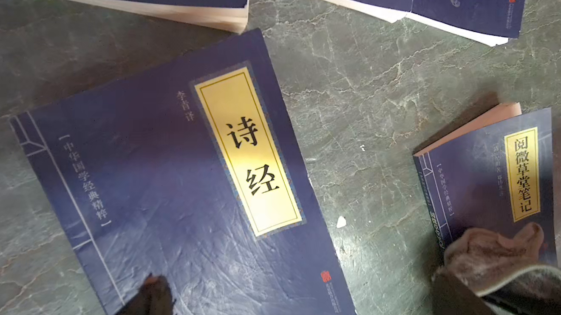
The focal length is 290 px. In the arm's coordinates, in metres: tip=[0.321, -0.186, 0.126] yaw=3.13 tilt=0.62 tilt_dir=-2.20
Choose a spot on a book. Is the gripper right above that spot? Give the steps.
Book: at (485, 173)
Where the gripper would land: (251, 222)
Error right in the image ≈ 0.237 m
Error up in the image ≈ 0.012 m
Image right, in the arm's axes = (cos(yaw), sin(yaw)) = (cos(3.13), sin(3.13)) = (-1.000, 0.012)
Image up, in the arm's axes = (-sin(yaw), cos(yaw)) = (-0.012, -1.000)
Move = error right * image right + error up * image up = 0.237 * (-1.000, 0.012) + 0.012 * (-0.012, -1.000) = (-0.237, -0.009) m
Target = tip + move = (0.321, -0.186) + (-0.237, -0.009) = (0.084, -0.195) m
Length of the move = sqrt((-0.237)^2 + (-0.009)^2) = 0.237 m
Lined up (within 0.02 m)? 0.237 >= 0.02, so no
